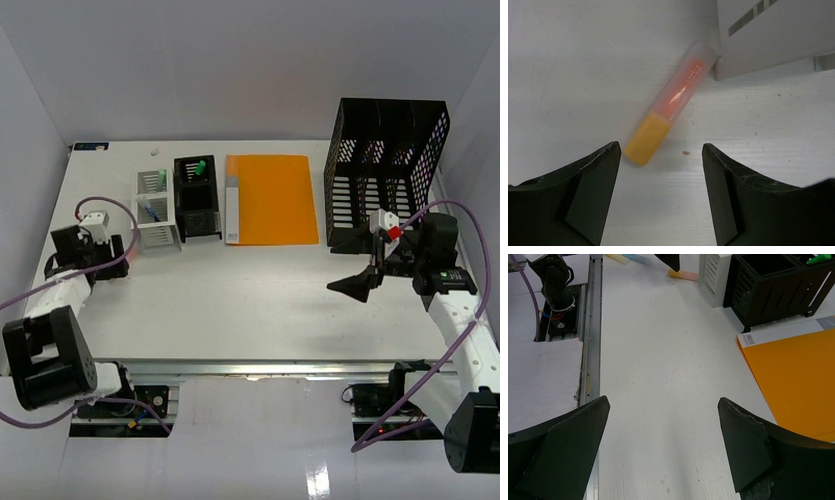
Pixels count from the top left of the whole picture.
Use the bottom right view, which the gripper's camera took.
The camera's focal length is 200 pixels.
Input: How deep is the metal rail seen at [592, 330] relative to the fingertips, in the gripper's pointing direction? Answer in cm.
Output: About 32.8 cm
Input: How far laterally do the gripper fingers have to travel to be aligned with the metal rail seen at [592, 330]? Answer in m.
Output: Left: 0.195 m
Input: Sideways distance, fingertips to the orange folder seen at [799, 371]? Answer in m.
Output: Right: 0.257 m
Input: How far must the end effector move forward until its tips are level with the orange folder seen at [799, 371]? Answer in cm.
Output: About 17.9 cm
